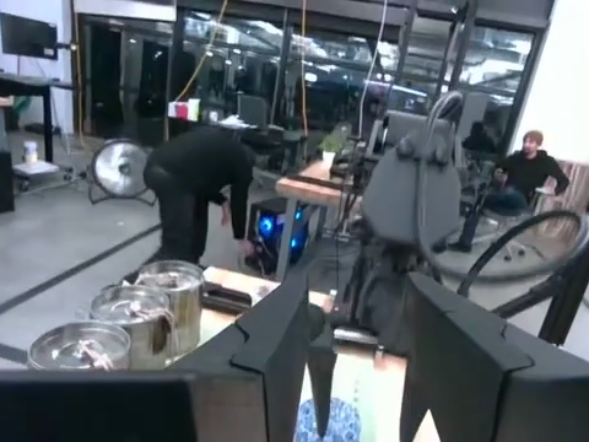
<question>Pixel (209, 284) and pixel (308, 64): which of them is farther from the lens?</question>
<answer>Pixel (308, 64)</answer>
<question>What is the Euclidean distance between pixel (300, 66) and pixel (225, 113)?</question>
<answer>114 centimeters</answer>
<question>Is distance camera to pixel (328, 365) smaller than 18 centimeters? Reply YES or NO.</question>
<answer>NO</answer>
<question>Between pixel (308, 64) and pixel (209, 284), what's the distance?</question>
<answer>475 centimeters</answer>
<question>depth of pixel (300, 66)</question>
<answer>515 centimeters</answer>
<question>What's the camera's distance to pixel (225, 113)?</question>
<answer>525 centimeters</answer>
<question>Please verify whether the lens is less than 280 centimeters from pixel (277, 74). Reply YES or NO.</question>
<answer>NO</answer>
